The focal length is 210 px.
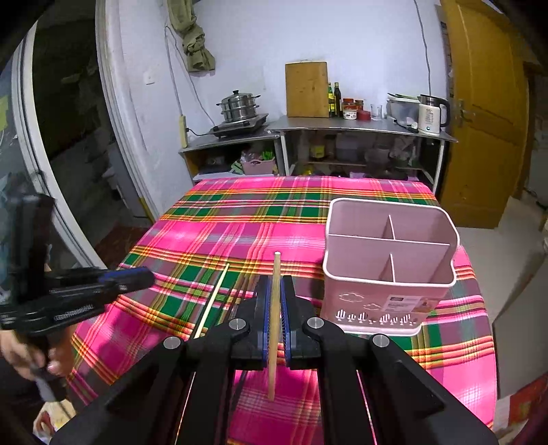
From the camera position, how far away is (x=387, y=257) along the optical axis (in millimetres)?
209

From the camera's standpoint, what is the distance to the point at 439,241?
0.195 m

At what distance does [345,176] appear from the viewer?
151.6 cm

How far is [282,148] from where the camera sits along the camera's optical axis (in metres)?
1.212

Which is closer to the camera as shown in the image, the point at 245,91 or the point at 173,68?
the point at 173,68

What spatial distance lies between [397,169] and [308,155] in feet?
2.188

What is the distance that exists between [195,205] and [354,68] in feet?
4.772

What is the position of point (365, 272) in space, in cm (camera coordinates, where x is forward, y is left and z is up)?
(23.0, -11.1, -5.1)

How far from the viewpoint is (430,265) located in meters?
0.193

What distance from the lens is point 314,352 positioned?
6.9 cm

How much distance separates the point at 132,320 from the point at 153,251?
185 millimetres

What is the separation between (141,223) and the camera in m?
1.938

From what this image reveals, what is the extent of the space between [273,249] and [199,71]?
1.755 meters

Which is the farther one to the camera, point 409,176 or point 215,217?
point 409,176

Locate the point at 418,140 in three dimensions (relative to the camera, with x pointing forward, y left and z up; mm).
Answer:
(1181, -1081, 666)

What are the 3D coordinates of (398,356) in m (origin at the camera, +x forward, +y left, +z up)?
(0.058, -0.047, -0.047)

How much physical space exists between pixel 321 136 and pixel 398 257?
1.406 meters

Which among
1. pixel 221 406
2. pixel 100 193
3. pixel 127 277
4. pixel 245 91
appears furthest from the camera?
pixel 100 193

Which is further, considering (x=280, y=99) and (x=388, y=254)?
(x=280, y=99)

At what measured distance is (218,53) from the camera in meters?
1.224

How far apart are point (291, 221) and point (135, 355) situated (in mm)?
398

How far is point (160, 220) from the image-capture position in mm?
541

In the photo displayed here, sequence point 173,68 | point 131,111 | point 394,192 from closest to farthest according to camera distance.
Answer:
point 394,192 < point 131,111 < point 173,68
